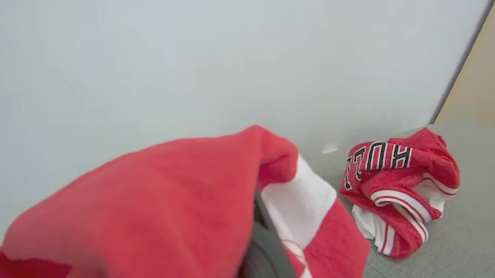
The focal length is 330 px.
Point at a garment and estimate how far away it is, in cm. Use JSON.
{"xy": [401, 176], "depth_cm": 45.3}
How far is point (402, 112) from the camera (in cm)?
135.2
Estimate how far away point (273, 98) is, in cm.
83.3
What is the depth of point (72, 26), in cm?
48.5
